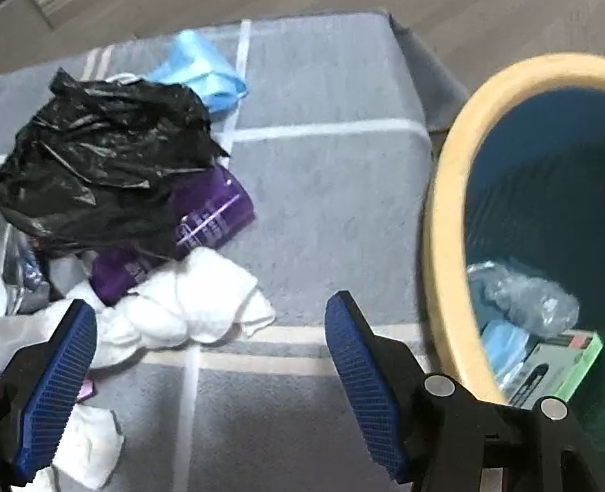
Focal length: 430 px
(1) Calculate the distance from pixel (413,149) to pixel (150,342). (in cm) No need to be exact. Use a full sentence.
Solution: Going straight from pixel (413,149) to pixel (150,342) covers 17 cm.
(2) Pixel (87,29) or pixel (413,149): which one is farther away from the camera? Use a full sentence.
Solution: Of pixel (87,29) and pixel (413,149), the more remote from the camera is pixel (87,29).
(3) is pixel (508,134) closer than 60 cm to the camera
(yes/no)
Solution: Yes
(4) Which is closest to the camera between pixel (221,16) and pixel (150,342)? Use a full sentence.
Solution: Between pixel (221,16) and pixel (150,342), the one closer to the camera is pixel (150,342).
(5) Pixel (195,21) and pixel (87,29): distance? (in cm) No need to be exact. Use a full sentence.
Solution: The Euclidean distance from pixel (195,21) to pixel (87,29) measures 24 cm.
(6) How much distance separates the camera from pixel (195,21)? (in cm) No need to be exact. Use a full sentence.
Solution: The distance from the camera to pixel (195,21) is 64 cm.
